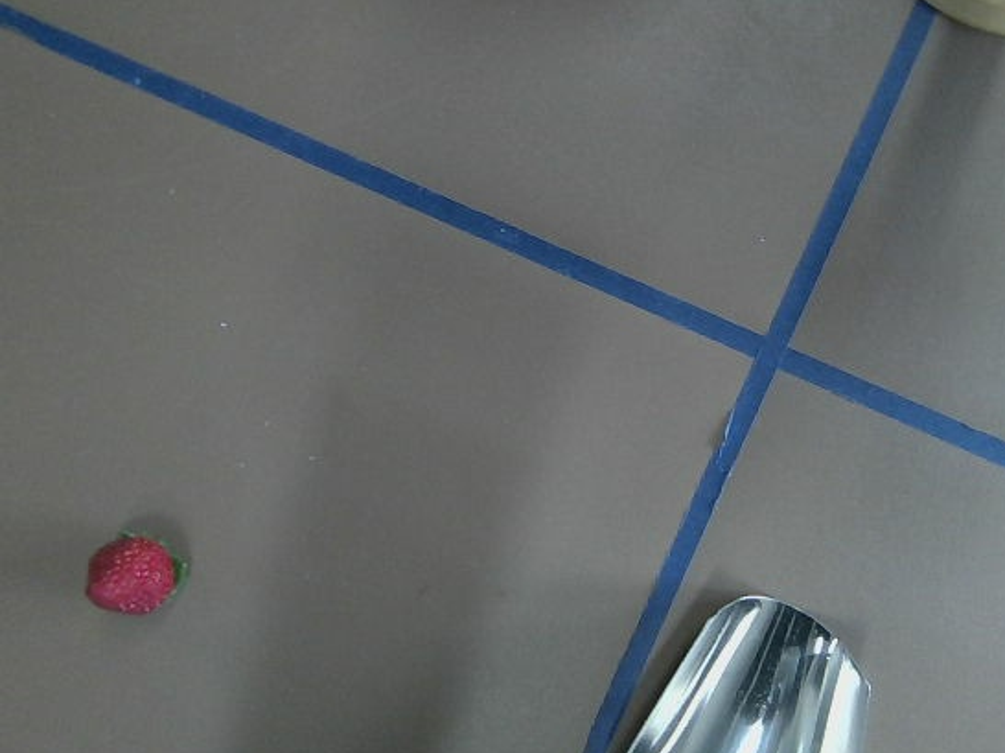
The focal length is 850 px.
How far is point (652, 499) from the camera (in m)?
0.355
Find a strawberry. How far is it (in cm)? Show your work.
Pixel: (135, 577)
Edge pixels: (128, 613), (143, 537)
Apparent span = sqrt((143 - 128)^2 + (613 - 537)^2) = 77 px
True span: about 2.9 cm
Depth = focal length * true span / apparent span = 850 * 2.9 / 77 = 32.0 cm
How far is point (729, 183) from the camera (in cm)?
35.2
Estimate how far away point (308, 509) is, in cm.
35.4
